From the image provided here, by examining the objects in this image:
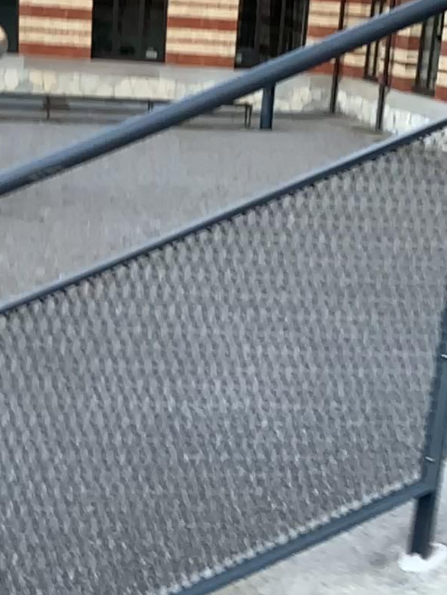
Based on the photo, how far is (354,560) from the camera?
227 cm

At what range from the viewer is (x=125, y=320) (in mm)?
1936

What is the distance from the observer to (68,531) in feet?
6.55

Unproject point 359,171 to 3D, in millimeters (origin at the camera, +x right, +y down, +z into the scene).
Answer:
(215, -197, 1940)

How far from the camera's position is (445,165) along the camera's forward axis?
1967mm

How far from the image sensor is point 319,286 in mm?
1985

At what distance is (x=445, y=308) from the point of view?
2038mm

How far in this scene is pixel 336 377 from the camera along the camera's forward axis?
2.03 meters

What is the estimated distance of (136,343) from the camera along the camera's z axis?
1947 mm

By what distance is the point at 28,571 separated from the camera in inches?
78.6
